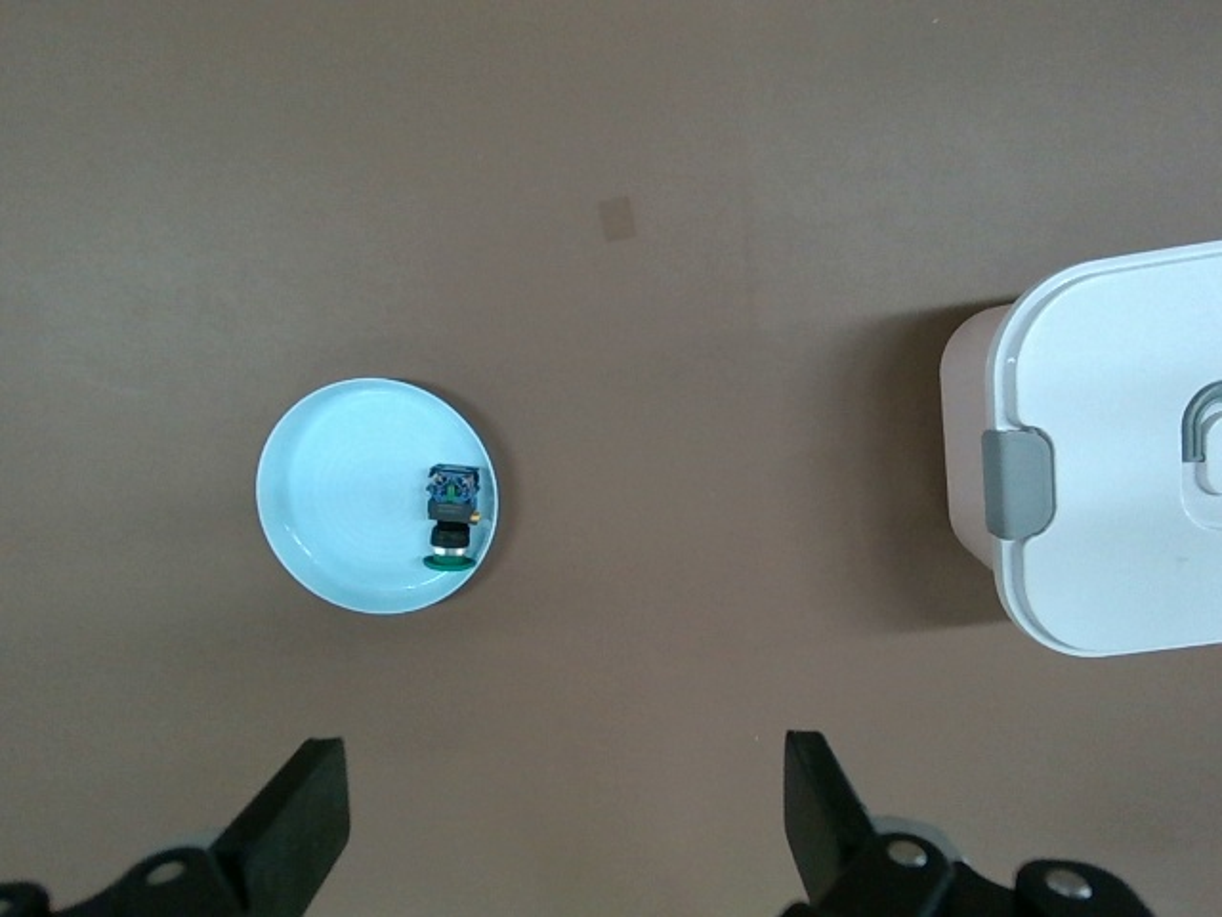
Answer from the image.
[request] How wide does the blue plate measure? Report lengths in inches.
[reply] 7.3 inches.
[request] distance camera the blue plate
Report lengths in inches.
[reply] 22.8 inches.
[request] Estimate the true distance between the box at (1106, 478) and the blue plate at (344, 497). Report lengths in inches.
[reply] 20.5 inches.
